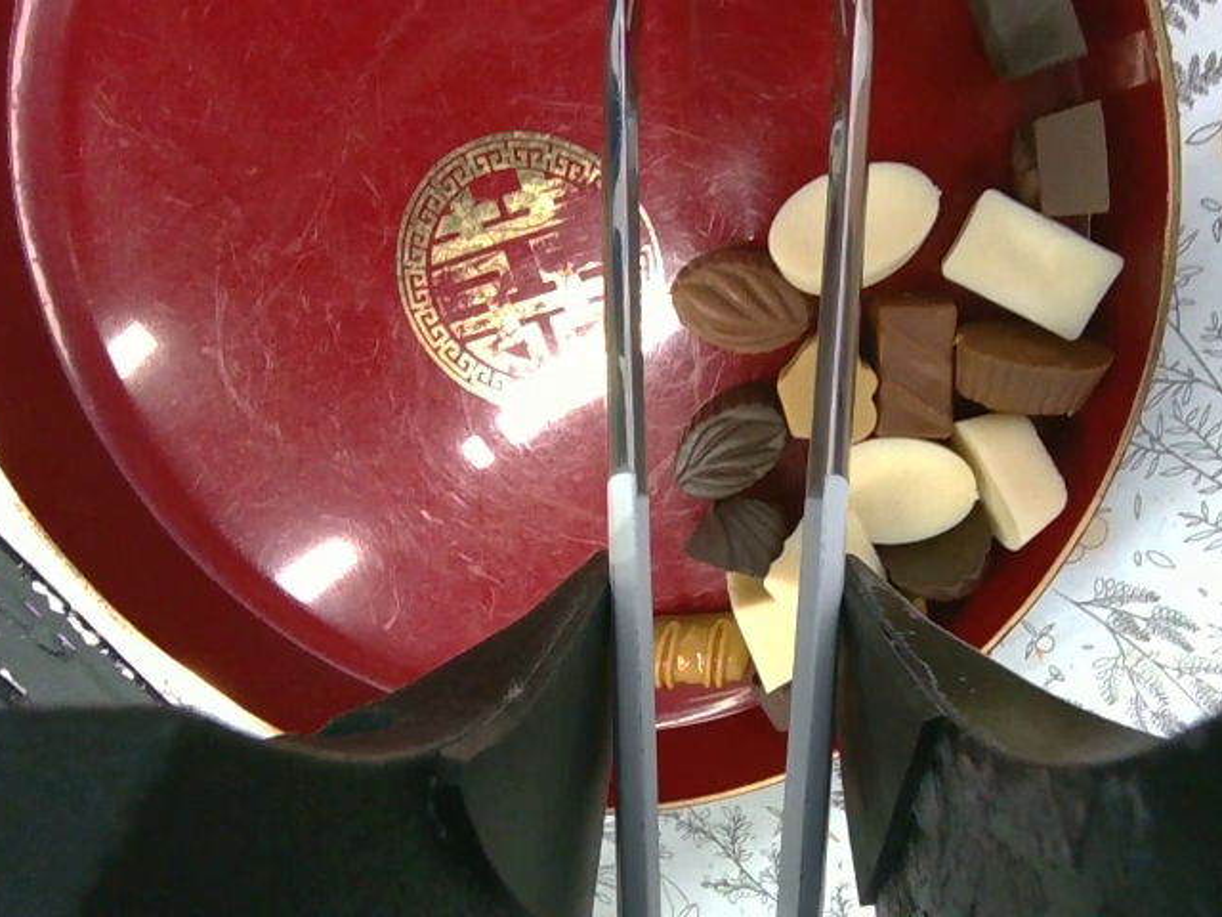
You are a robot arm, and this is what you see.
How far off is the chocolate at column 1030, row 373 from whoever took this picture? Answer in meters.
Approx. 0.188 meters
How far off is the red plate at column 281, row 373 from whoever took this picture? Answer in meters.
Approx. 0.228 meters
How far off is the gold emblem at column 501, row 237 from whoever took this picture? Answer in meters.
Approx. 0.211 meters
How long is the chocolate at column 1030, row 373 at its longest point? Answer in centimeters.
Approx. 3.3 centimeters
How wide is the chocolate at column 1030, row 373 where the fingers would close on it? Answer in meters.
Approx. 0.021 meters
